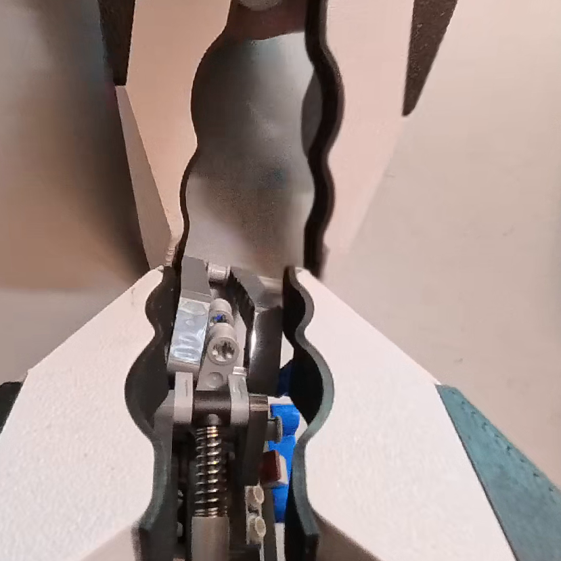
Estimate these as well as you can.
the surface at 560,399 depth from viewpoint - 0.211 metres
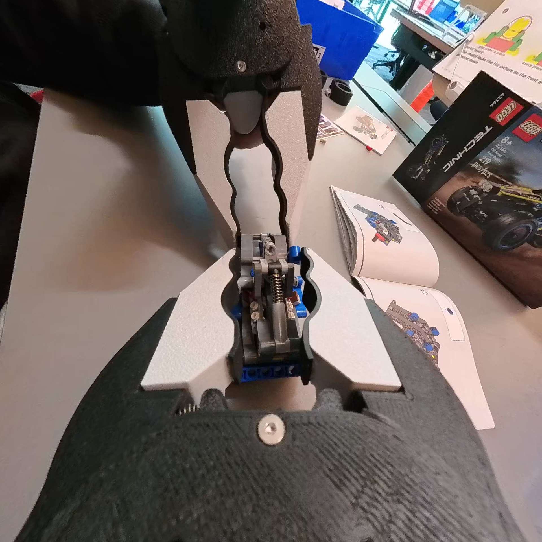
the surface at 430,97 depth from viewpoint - 2.578 metres
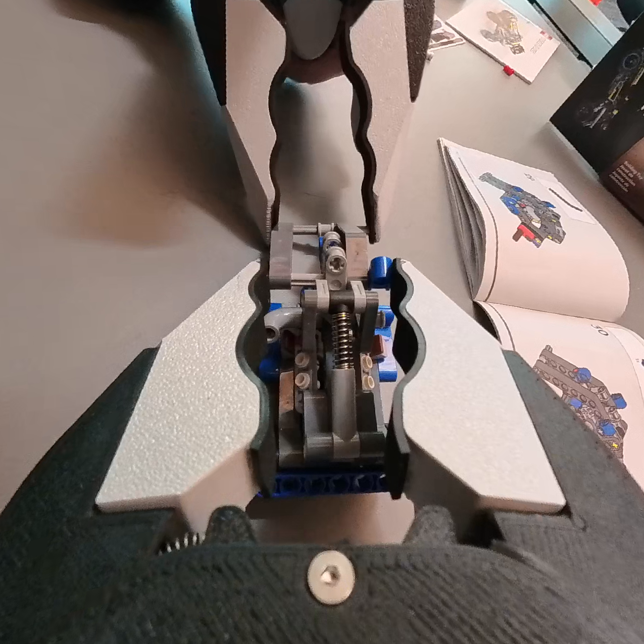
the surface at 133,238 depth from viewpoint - 0.178 metres
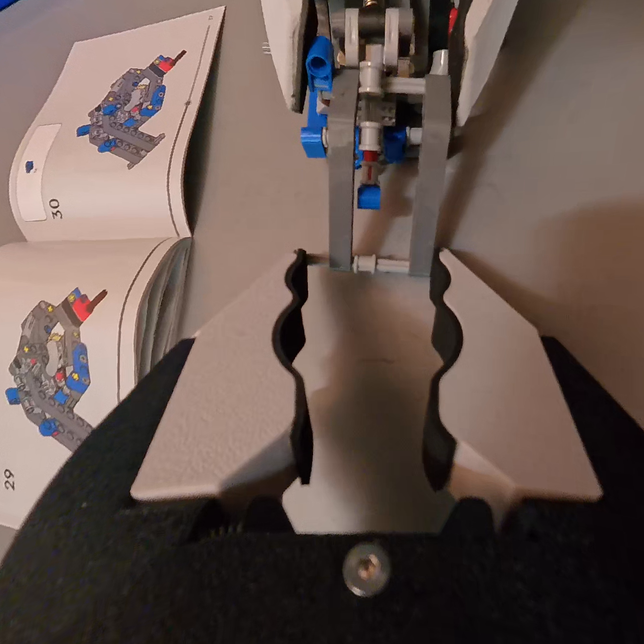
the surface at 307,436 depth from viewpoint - 0.081 metres
